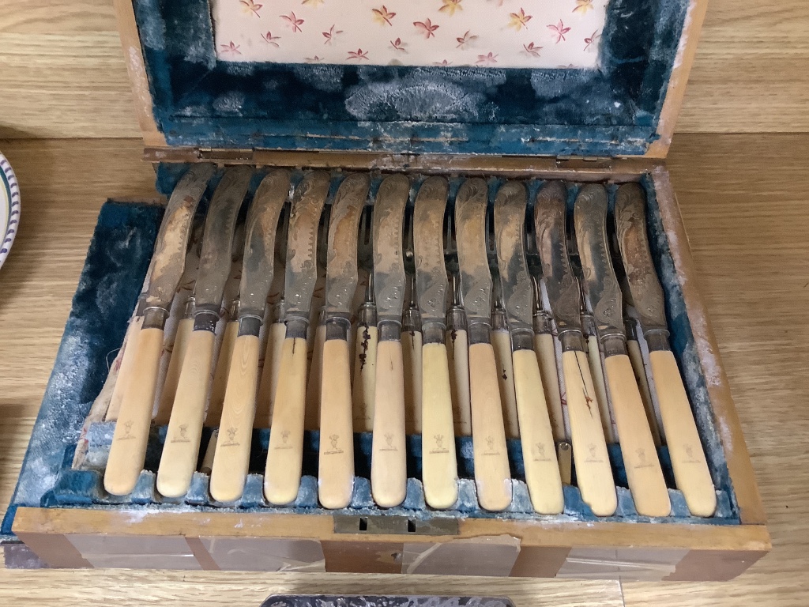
How far is the fish knife @ 340,345 from where the picture was taken? Answer in centimetres. Tell me briefly.
=> Maybe 52.8 centimeters.
Compute the depth of the engraved knife blade @ 597,260 in camera coordinates. Answer in centimetres. Tell me briefly.
=> Depth: 58.0 centimeters.
Measure the engraved knife blade @ 597,260 to the brass hinge @ 584,162, straight line. Answer in centimetres. Tell me briefly.
=> Best guess: 7.6 centimeters.
Need depth of the brass hinge @ 584,162 from the camera. Answer in centimetres. Tell me briefly.
=> Approximately 61.6 centimeters.
Work out how far the cream bone handle @ 336,416 is from the camera's viewpoint. Answer in centimetres. Tell me briefly.
=> 50.0 centimeters, roughly.
Can you estimate how far the fish knife @ 340,345 is from the cream bone handle @ 336,416? Answer in centimetres. Tell me briefly.
=> 4.7 centimeters
Depth estimate for the spot at 111,224, please. Answer in centimetres. Answer in a sentence.
=> It's 62.9 centimeters away.
In this picture, how far from the camera is the spot at 713,91? Answer in centimetres. Tell me briefly.
=> Somewhere near 67.7 centimeters.
